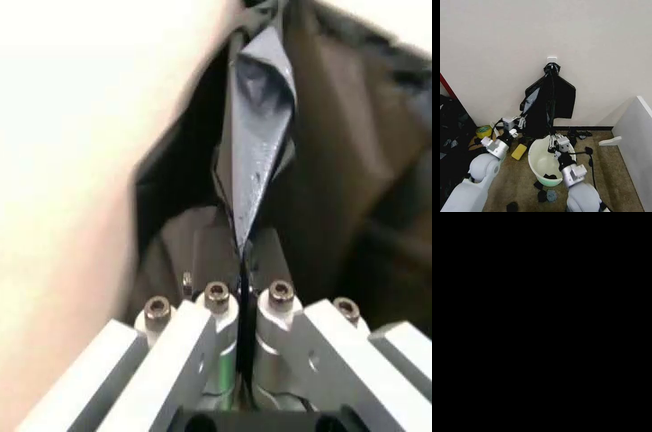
Could you tell me how far apart the point at <146, 45> and the point at <132, 61> really are?

~1.8 cm

What's the distance from my viewpoint to the point at <146, 45>?

~28.9 cm

Where along the depth axis is the point at <45, 277>, counting from the camera?

~29.7 cm

